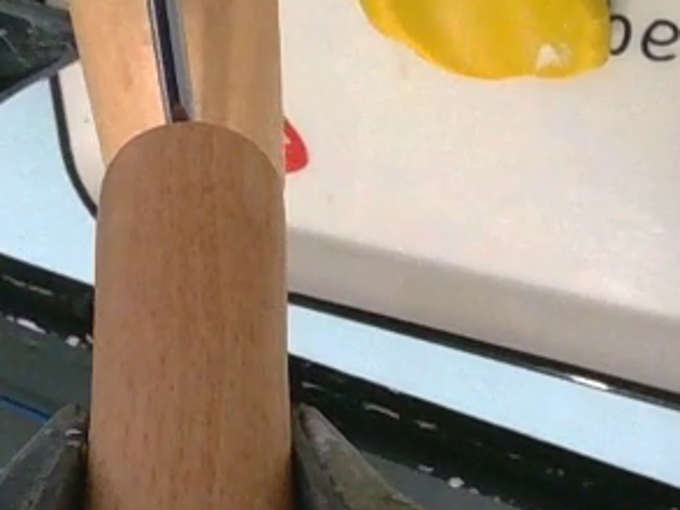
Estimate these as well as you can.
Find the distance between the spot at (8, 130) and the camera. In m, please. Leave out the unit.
0.392
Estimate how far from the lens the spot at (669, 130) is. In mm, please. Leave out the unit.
282
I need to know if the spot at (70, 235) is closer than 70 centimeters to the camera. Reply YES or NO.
YES
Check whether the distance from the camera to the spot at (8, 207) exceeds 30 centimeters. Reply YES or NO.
YES
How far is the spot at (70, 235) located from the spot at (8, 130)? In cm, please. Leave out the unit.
5.1
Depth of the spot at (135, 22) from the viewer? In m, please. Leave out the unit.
0.177
